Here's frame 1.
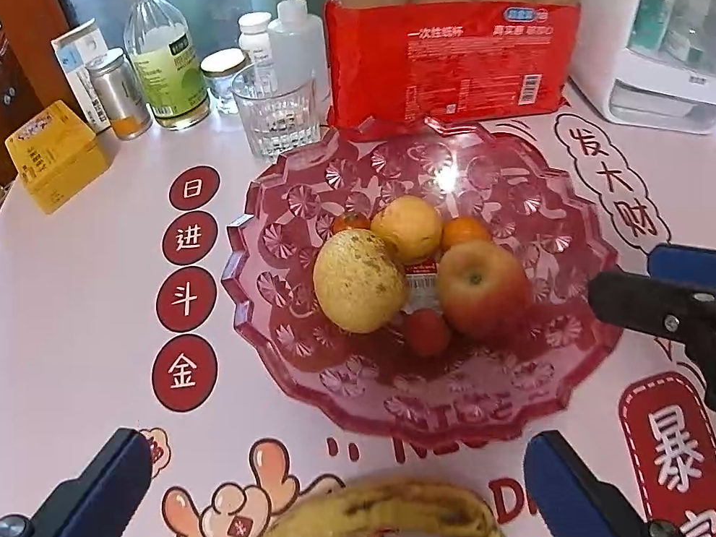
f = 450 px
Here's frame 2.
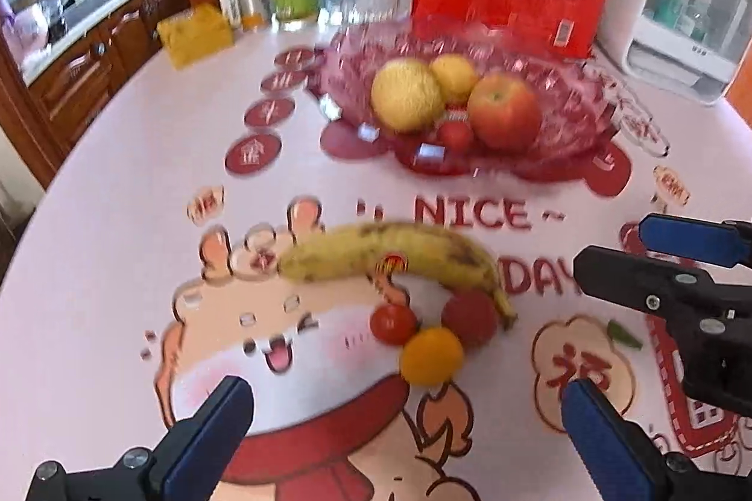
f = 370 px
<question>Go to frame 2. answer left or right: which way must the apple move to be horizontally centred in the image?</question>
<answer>left</answer>
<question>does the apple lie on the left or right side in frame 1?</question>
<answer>right</answer>
